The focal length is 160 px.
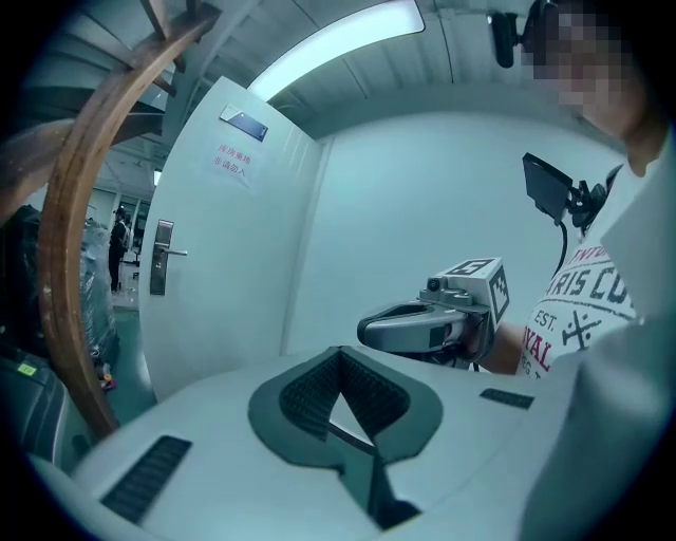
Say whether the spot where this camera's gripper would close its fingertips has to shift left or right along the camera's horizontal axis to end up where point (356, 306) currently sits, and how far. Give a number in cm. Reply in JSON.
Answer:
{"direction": "right", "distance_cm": 7.6}

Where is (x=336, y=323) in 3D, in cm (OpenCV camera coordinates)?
(-1.3, 26.9, 78.3)

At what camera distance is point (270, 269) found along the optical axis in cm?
74.5

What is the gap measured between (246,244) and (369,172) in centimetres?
69.3

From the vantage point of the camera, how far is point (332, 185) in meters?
0.82

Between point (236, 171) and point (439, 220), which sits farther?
point (439, 220)

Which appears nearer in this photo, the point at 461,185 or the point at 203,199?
the point at 203,199

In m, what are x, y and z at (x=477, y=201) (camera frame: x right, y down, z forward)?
(0.659, -0.331, 0.580)

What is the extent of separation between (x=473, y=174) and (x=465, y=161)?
0.09 metres

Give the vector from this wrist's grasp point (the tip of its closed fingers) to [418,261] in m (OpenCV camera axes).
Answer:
(0.347, -0.095, 0.555)

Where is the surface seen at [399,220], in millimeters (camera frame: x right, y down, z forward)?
(281, -234, 694)

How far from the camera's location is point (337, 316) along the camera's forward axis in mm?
782

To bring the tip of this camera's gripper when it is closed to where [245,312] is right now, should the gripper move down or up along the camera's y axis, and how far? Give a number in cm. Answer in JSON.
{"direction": "down", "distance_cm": 14.6}

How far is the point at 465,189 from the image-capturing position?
0.59m

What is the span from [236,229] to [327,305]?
1.821ft

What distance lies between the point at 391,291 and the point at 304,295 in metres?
0.45

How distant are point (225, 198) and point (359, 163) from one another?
0.68m

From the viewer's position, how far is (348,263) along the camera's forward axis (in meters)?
0.77

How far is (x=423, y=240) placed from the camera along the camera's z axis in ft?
2.17

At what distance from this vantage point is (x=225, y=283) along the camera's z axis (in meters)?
0.61

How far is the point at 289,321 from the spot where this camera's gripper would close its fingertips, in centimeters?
85.1

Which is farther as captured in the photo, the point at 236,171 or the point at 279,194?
the point at 279,194

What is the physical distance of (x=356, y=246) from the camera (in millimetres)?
758

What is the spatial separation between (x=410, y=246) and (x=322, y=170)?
63.1 centimetres

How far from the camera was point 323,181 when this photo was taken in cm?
82.7
